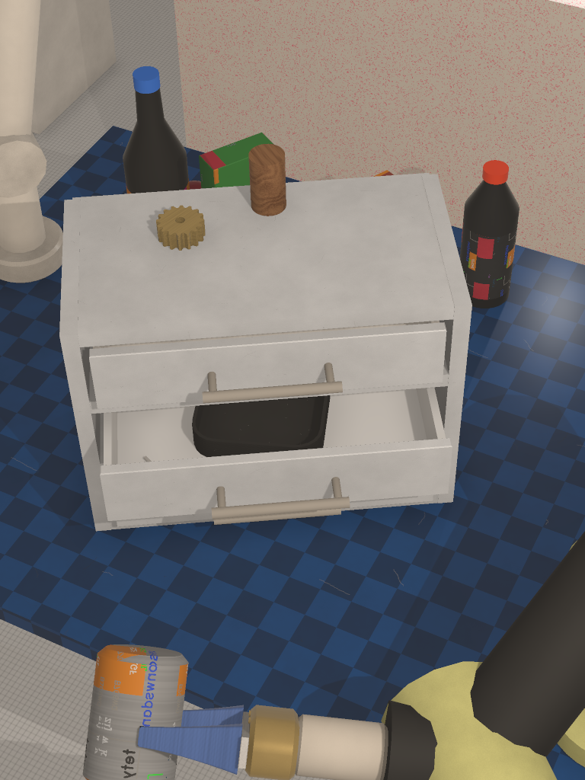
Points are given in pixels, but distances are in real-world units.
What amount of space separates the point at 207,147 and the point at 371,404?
91.7cm

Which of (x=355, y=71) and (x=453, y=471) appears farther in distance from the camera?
(x=355, y=71)

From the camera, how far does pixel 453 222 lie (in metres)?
2.166

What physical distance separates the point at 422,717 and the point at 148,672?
21.5 centimetres

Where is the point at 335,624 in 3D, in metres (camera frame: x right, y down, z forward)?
(0.044, 0.238, 1.449)

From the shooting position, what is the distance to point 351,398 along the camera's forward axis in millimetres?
1516

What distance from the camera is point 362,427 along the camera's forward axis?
148.7cm

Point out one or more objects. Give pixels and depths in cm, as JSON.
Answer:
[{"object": "gear", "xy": [180, 228], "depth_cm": 140.8}, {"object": "cylinder", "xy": [267, 180], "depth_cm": 141.7}]

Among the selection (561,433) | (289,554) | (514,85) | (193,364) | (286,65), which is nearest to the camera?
(193,364)

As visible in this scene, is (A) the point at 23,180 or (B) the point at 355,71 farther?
(B) the point at 355,71

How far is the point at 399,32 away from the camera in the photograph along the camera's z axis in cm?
198.2

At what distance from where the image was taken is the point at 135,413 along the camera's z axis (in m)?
1.506

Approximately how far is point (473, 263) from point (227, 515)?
1.768ft

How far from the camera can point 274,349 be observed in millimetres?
1352

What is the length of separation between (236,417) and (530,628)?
0.485 m

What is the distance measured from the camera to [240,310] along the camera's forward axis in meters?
1.351

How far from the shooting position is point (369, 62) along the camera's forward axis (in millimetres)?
2040

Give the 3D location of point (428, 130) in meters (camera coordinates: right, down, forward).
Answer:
(0.198, -0.377, 2.072)
